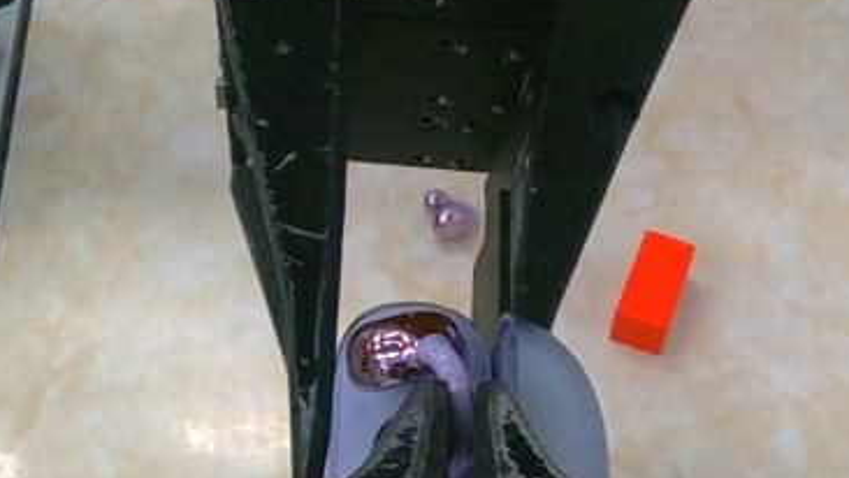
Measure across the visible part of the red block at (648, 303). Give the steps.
Real span ≈ 5.5 cm
Edge pixels: (634, 347), (670, 237)
Span in pixels = √((670 − 634)² + (347 − 237)²) = 116 px
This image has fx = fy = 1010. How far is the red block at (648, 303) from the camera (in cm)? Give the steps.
Distance = focal length × real span ÷ span in pixels = 1010 × 5.5 ÷ 116 = 47.9 cm
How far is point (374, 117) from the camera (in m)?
0.206
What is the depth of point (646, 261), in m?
0.464
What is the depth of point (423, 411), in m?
0.127
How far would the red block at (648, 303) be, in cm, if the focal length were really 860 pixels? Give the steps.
Distance = focal length × real span ÷ span in pixels = 860 × 5.5 ÷ 116 = 40.8 cm
